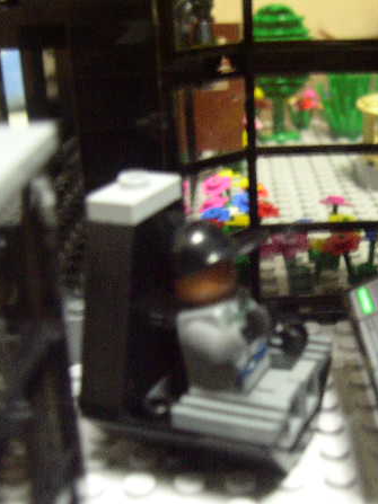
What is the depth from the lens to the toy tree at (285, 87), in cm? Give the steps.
Edge pixels: (281, 5), (281, 142)
True span across the line of sight ≈ 6.3 cm
Span in the image = 142 - 5 = 137 px
Focal length ≈ 790 px
Distance from the camera = focal length × true span / span in the image = 790 × 6.3 / 137 = 36.3 cm
